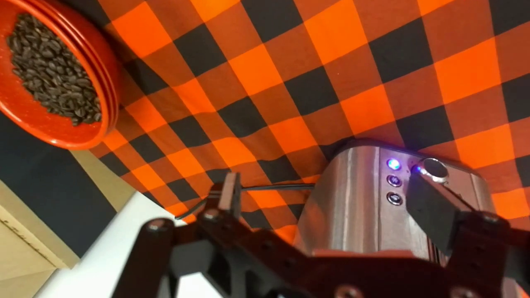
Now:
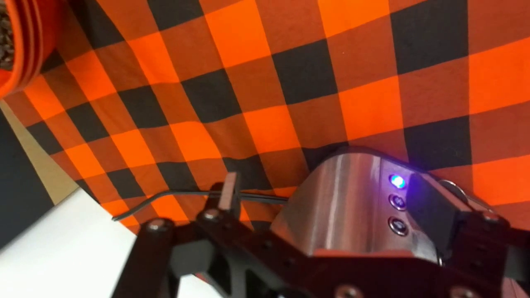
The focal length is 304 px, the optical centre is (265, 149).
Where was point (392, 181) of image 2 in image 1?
[389, 164]
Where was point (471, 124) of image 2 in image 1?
[447, 111]
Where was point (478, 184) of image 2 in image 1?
[462, 154]
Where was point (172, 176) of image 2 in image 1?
[220, 180]
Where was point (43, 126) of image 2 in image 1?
[112, 155]
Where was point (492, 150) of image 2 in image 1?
[467, 127]
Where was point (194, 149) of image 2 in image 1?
[234, 157]
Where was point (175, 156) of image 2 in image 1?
[219, 164]
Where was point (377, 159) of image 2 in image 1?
[377, 149]
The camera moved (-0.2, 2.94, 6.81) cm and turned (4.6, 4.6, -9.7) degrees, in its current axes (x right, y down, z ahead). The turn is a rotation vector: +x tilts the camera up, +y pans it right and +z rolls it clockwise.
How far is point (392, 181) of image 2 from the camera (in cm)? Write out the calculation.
In image 1: (389, 164)
Lens distortion: small
Without the rotation = (389, 164) rotated by (-4.6, -4.6, 9.7) degrees = (356, 206)
Disparity in x = 356 - 392 = -36 px
Pixels from centre = 356 - 265 = 91 px
Depth = (focal length * move right - pixels from centre * move ahead) / disparity = (304 * (-0.2) - 91 * 6.81) / (-36) = (-60.8 - 619.71) / (-36) = -680.51 / (-36) = 18.9 cm
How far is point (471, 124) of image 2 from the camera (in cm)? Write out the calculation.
In image 1: (447, 111)
Lens distortion: small
Without the rotation = (447, 111) rotated by (-4.6, -4.6, 9.7) degrees = (417, 164)
Disparity in x = 417 - 471 = -54 px
Pixels from centre = 417 - 265 = 152 px
Depth = (focal length * move right - pixels from centre * move ahead) / disparity = (304 * (-0.2) - 152 * 6.81) / (-54) = (-60.8 - 1035.12) / (-54) = -1095.92 / (-54) = 20.3 cm
